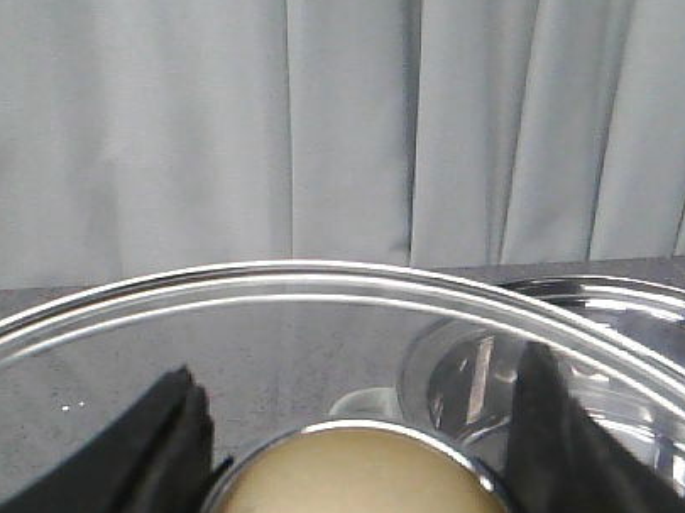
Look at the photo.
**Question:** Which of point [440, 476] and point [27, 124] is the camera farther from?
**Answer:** point [27, 124]

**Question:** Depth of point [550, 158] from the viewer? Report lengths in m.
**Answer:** 0.794 meters

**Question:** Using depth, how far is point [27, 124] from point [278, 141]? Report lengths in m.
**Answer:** 0.210 meters

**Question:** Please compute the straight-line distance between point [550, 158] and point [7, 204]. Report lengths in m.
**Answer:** 0.500 meters

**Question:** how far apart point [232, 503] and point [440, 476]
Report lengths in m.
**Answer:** 0.025 meters

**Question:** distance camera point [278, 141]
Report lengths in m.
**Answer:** 0.746 meters

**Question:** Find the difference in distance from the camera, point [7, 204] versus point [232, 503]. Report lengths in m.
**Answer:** 0.648 meters

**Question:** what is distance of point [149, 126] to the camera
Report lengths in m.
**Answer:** 0.734 meters

